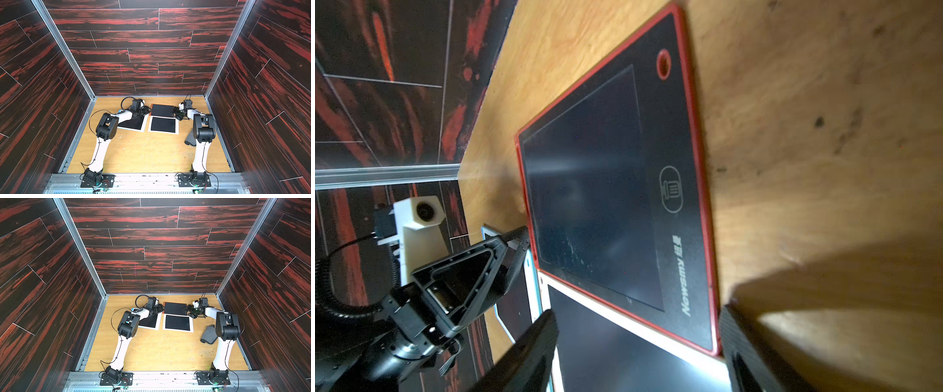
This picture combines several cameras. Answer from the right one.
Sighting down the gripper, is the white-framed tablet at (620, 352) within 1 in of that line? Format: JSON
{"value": false}
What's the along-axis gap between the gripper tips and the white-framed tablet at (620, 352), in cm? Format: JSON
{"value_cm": 2.7}
